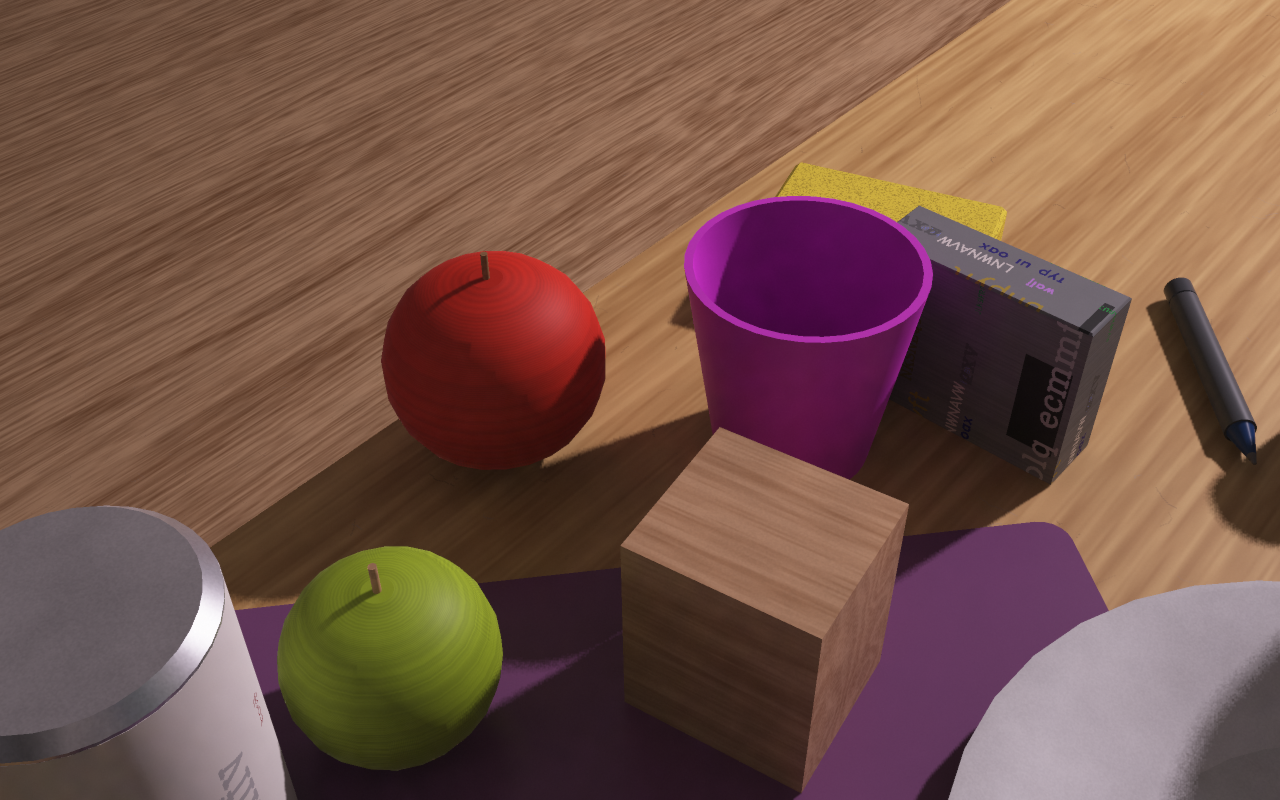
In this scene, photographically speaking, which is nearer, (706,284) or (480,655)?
(480,655)

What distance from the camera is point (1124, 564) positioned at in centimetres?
45.6

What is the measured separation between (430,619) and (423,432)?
108 mm

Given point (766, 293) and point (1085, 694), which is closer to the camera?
point (1085, 694)

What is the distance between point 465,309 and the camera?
1.467 ft

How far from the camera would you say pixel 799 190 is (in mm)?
573

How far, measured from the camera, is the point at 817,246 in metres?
0.487

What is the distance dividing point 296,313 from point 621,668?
4.667 feet

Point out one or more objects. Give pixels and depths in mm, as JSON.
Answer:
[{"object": "box", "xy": [1008, 347], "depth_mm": 464}, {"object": "marker", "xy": [1212, 366], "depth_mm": 517}]

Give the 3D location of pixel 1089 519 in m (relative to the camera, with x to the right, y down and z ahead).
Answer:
(0.161, 0.043, 0.472)

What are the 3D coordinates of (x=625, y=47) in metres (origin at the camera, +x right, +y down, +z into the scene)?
(-0.025, -0.616, 2.309)

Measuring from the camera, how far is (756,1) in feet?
8.003

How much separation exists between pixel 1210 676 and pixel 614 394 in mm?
236

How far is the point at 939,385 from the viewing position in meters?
0.497

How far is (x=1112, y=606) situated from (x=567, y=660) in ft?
0.600

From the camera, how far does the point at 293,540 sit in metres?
0.467

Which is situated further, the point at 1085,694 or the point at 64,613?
the point at 1085,694

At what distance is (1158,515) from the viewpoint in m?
0.473
